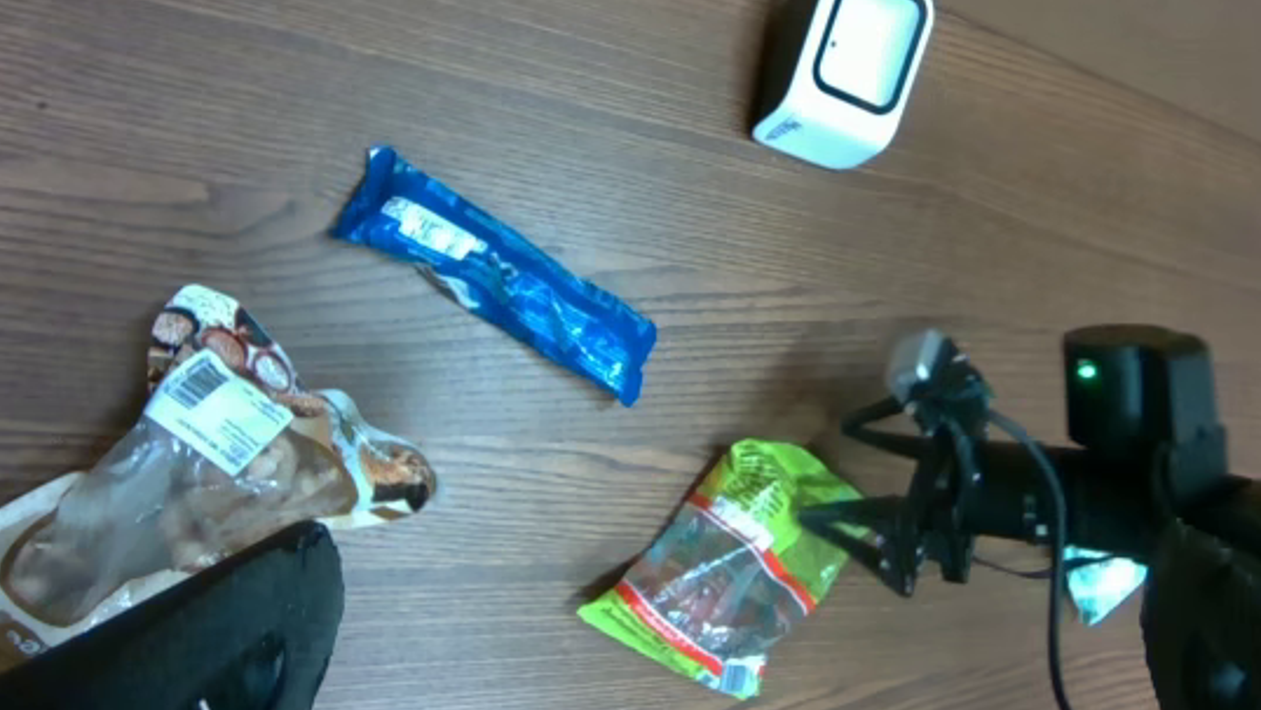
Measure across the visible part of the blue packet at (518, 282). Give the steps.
True size ≈ 18.5 cm
Opposite edges: (358, 189), (646, 356)
Apparent size = √((646 - 358)² + (356 - 189)²) = 333 px
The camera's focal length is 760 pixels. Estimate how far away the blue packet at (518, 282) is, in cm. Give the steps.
Depth = focal length · true size / apparent size = 760 · 18.5 / 333 = 42.2 cm
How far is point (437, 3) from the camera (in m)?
0.447
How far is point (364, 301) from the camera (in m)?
0.417
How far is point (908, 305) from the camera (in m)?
0.605
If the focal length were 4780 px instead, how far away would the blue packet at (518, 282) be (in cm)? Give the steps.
Depth = focal length · true size / apparent size = 4780 · 18.5 / 333 = 265.6 cm
